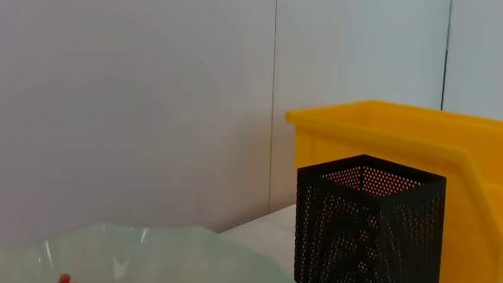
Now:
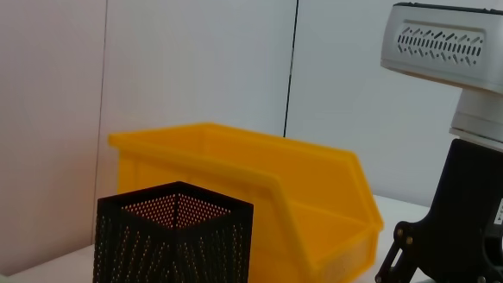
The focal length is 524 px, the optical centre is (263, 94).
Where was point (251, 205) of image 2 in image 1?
[444, 178]
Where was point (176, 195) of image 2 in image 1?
[361, 167]
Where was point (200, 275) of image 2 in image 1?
[401, 243]
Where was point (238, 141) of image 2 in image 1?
[405, 117]
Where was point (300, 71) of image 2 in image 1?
[457, 44]
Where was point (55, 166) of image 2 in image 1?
[238, 141]
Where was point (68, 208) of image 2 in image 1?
[249, 179]
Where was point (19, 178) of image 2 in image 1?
[211, 151]
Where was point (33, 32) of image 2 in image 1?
[218, 20]
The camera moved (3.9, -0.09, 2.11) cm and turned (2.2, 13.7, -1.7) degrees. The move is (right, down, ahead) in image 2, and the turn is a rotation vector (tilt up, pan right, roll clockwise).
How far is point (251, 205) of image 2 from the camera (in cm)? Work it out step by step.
Same point in image 1: (444, 178)
Lens distortion: small
With the camera's turn undone = (444, 178) rotated by (-2.2, -13.7, 1.7) degrees = (310, 197)
Disparity in x = 310 - 251 = 59 px
Pixels from centre = 310 - 263 = 47 px
Depth = (focal length * move right - pixels from centre * move ahead) / disparity = (524 * 3.9 - 47 * 2.11) / 59 = (2043.6 - 99.17) / 59 = 1944.43 / 59 = 33.0 cm
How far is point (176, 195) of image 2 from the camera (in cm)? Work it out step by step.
Same point in image 1: (361, 167)
Lens distortion: small
With the camera's turn undone = (361, 167) rotated by (-2.2, -13.7, 1.7) degrees = (232, 187)
Disparity in x = 232 - 176 = 56 px
Pixels from centre = 232 - 263 = -31 px
Depth = (focal length * move right - pixels from centre * move ahead) / disparity = (524 * 3.9 - (-31) * 2.11) / 56 = (2043.6 - (-65.41)) / 56 = 2109.01 / 56 = 37.7 cm
